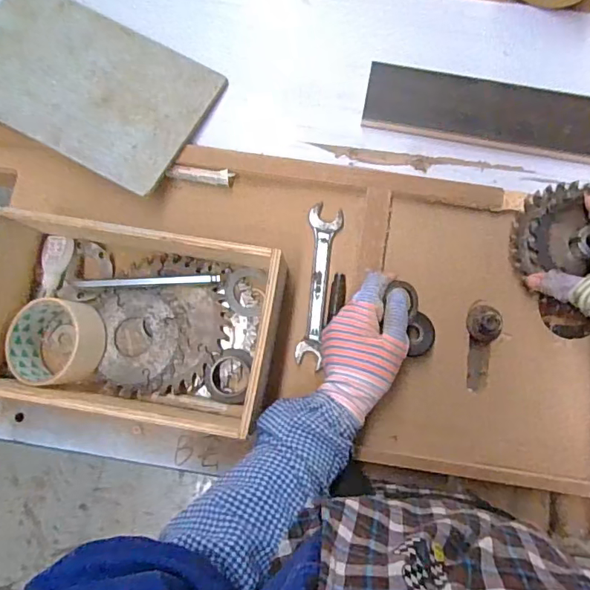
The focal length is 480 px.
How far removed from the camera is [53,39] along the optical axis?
53.4 cm

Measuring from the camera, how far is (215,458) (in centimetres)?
52.3

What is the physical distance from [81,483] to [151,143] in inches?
43.50

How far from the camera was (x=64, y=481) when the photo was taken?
1296 millimetres

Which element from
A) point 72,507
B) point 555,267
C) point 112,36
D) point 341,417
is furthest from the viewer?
point 72,507

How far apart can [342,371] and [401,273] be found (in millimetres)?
137

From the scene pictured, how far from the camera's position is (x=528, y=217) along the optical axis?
0.50 m

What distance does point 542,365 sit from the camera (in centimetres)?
50.2

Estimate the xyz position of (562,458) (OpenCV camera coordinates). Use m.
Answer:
(0.268, 0.163, 0.482)

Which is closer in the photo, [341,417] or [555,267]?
[341,417]

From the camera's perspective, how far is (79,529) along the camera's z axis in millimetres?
1282

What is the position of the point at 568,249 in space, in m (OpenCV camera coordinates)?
(0.283, -0.048, 0.482)

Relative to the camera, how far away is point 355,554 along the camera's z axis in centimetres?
27.4

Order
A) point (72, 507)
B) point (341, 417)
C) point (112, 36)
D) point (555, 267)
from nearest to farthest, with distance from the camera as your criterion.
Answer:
point (341, 417) < point (555, 267) < point (112, 36) < point (72, 507)

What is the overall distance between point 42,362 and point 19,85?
0.30 metres

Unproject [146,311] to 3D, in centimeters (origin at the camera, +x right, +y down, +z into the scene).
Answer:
(-15.5, 1.6, 50.6)

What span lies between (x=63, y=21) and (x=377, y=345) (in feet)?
1.66

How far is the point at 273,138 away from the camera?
541 millimetres

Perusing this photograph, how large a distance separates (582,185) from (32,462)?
136.6 centimetres

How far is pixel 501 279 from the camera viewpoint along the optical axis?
51.1 centimetres

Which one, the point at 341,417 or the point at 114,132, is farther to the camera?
the point at 114,132

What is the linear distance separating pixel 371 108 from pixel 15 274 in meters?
0.41

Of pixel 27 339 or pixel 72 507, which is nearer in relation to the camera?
pixel 27 339
